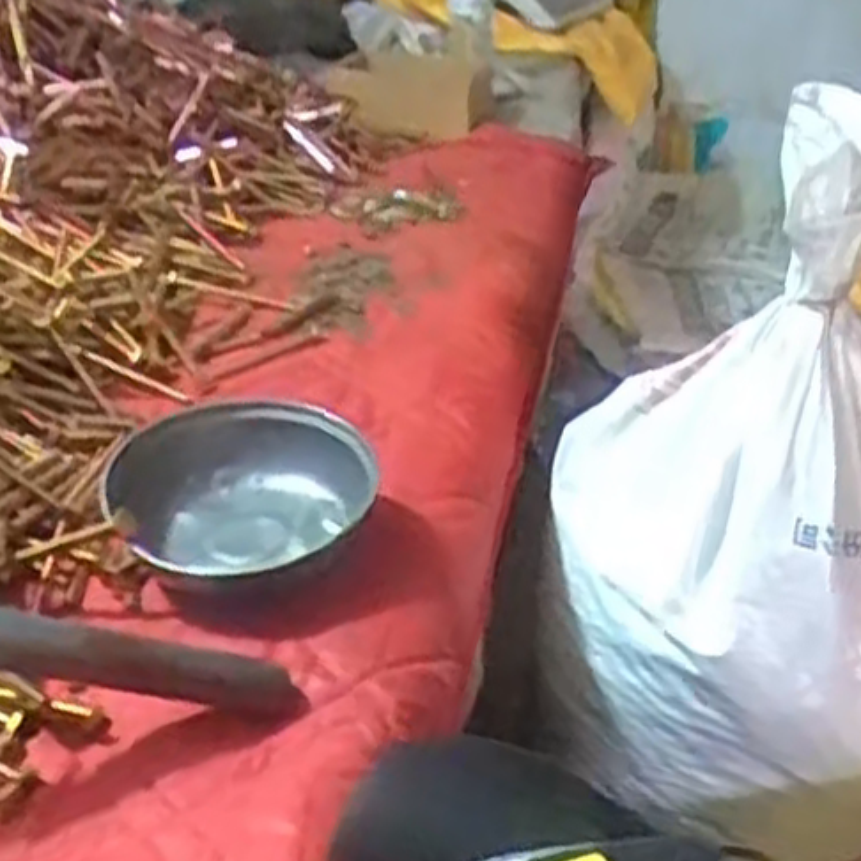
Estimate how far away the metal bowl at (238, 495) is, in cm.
68.8
